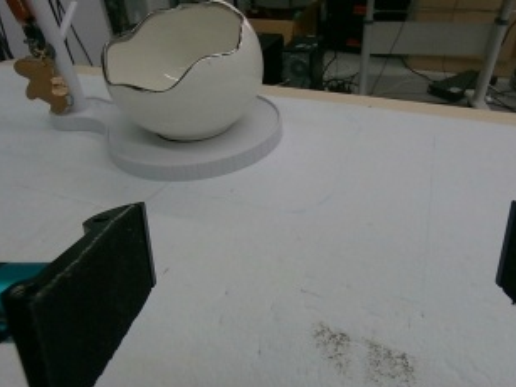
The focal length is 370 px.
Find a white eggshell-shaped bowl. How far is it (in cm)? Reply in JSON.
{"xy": [177, 51], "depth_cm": 35.5}
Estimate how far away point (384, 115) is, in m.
0.389
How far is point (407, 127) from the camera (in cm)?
36.6
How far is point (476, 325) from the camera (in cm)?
18.8
